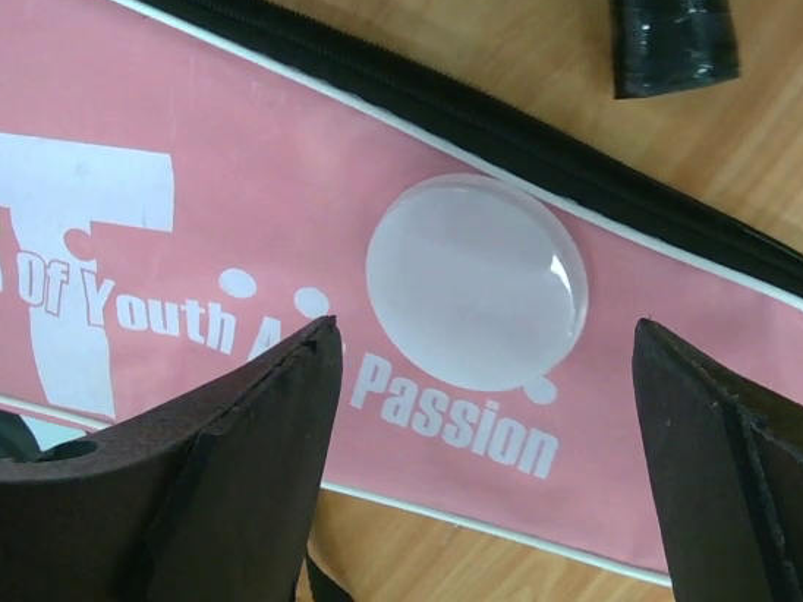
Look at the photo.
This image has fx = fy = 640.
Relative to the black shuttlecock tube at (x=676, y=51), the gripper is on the left.
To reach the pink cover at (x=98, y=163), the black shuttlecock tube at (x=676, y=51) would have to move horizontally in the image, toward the left.
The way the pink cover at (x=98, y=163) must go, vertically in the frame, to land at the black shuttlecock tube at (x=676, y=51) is up.
